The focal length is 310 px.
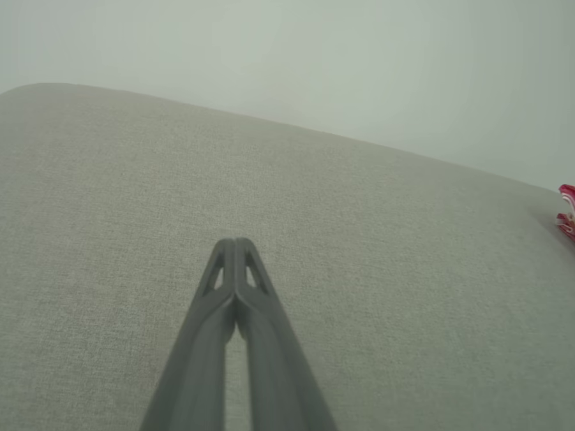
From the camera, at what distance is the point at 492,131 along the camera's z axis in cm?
72.9

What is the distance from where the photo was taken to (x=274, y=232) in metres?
0.290

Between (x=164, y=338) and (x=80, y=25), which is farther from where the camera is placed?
(x=80, y=25)

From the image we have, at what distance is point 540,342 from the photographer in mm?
303

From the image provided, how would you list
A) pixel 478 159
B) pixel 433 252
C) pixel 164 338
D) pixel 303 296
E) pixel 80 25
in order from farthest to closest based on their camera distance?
1. pixel 478 159
2. pixel 80 25
3. pixel 433 252
4. pixel 303 296
5. pixel 164 338

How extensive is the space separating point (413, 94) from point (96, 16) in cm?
62.4

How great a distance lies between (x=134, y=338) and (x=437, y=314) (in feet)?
0.803

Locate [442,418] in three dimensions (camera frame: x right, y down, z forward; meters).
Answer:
(0.109, 0.144, 0.227)

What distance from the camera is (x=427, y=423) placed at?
0.728ft

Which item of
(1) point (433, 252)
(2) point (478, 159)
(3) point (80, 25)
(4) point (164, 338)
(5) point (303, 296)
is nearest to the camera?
(4) point (164, 338)

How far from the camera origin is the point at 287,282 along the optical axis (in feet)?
0.833

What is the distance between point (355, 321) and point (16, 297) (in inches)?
9.56

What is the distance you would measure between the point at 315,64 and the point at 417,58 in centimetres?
18.9

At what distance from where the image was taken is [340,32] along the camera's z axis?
58.1 centimetres

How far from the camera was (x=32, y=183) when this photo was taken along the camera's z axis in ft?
0.792

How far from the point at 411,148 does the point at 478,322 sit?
52.4 centimetres

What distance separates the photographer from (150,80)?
597 millimetres

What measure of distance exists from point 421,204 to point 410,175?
0.244 feet

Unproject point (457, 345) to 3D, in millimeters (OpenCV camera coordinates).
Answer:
(137, 106, 266)

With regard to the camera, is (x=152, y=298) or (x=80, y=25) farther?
(x=80, y=25)

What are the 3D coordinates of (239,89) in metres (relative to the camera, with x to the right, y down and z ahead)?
(-0.097, -0.256, 0.628)

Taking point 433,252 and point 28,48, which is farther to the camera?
point 28,48

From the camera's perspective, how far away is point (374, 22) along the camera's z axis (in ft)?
1.888
